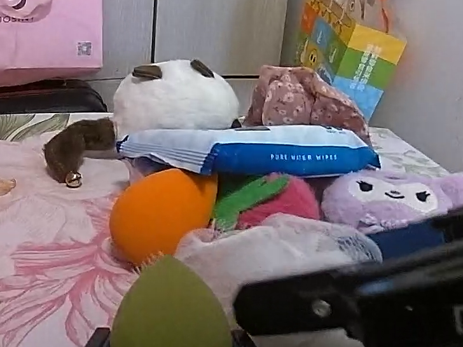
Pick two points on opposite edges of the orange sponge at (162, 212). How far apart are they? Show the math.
Physical size ≈ 4.7 cm
Endpoints: (110, 232), (215, 194)
Size in the image = √((215 − 110)² + (232 − 194)²) = 112 px
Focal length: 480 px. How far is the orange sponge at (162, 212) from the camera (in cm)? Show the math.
Distance from the camera = focal length × physical size ÷ size in the image = 480 × 4.7 ÷ 112 = 20.1 cm
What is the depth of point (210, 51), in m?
1.063
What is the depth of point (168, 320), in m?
0.123
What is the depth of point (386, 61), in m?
0.705
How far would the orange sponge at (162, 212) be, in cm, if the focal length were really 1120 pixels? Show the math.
Distance from the camera = focal length × physical size ÷ size in the image = 1120 × 4.7 ÷ 112 = 47.0 cm
